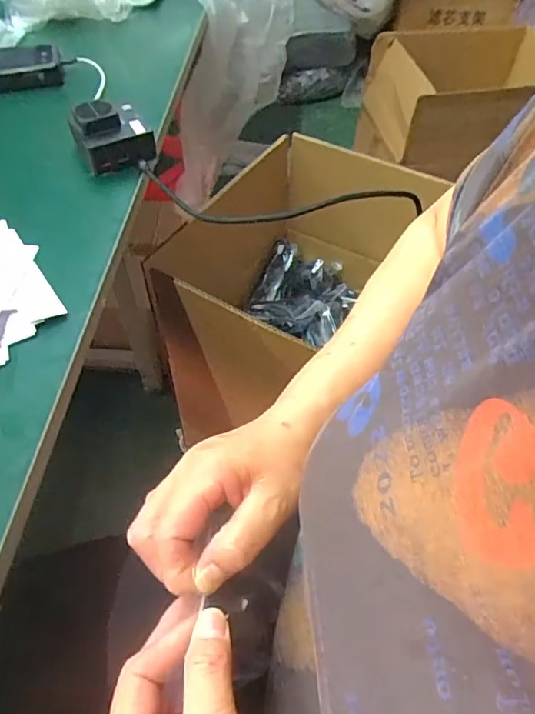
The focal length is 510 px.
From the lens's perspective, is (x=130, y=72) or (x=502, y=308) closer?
(x=502, y=308)

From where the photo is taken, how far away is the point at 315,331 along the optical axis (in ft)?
2.785

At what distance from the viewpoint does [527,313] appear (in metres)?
0.164

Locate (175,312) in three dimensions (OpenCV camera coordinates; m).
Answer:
(-0.120, -0.058, 0.664)

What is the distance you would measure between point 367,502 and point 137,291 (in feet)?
3.047

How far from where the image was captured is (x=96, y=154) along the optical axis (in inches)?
20.61

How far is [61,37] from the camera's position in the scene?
769 mm

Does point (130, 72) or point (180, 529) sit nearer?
point (180, 529)

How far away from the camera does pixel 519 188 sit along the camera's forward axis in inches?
7.65

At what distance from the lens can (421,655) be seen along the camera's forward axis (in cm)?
16.8

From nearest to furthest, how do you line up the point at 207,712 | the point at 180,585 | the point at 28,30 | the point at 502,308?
the point at 502,308, the point at 207,712, the point at 180,585, the point at 28,30

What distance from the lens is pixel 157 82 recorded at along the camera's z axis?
93.5cm

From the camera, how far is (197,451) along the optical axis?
11.71 inches

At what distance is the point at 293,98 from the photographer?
7.723ft

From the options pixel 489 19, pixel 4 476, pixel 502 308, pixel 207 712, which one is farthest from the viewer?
pixel 489 19

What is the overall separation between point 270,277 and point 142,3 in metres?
0.499

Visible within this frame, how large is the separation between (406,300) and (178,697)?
0.281m

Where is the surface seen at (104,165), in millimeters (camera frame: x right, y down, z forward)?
(-172, -202, 534)

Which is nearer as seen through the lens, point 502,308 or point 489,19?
point 502,308

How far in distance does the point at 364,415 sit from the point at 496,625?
9.3 centimetres

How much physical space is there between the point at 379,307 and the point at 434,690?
0.839 feet

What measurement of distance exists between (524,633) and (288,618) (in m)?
0.196

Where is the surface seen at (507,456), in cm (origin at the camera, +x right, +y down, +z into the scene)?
(7.3, 3.0, 15.4)
